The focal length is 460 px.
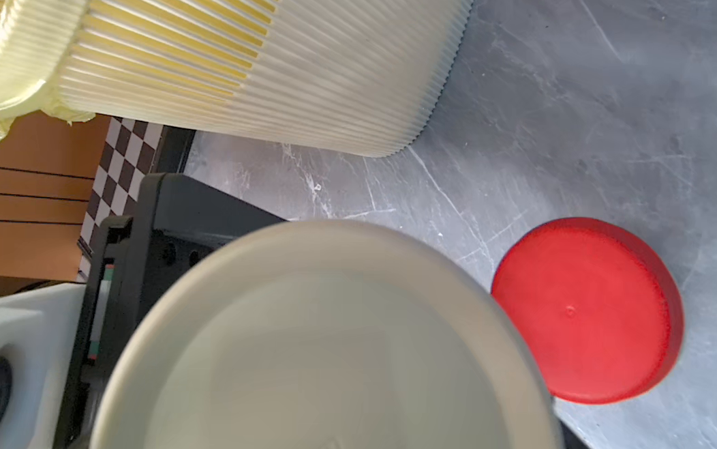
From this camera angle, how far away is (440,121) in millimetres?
381

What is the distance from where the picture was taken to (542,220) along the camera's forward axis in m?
0.334

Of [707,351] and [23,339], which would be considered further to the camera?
[707,351]

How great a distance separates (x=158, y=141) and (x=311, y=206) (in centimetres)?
24.7

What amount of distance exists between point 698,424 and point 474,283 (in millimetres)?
283

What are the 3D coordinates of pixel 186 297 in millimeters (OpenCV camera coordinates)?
(-30, 12, 79)

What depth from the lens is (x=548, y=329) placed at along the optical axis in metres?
0.199

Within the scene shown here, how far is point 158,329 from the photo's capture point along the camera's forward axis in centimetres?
7.8

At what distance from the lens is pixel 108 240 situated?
167 millimetres

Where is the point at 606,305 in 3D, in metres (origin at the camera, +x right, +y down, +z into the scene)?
(0.095, 0.028, 0.188)

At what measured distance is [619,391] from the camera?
0.186 m

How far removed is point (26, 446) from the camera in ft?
0.369

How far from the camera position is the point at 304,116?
0.276 m

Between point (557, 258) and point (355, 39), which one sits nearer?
point (557, 258)

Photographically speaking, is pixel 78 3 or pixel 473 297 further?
pixel 78 3

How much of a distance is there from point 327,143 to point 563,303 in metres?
0.191

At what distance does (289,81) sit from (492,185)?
0.184 meters
